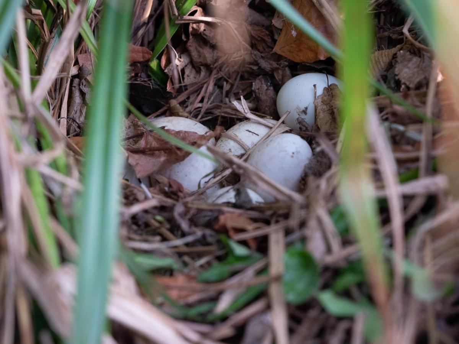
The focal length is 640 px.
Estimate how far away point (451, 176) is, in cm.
42.7
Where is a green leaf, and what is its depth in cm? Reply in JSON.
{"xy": [230, 262], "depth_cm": 43.5}
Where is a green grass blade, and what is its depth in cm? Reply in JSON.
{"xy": [43, 215], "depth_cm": 39.7}
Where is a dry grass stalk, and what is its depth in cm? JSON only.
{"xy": [394, 205], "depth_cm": 38.9}
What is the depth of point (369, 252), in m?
0.358
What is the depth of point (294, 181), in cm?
54.3
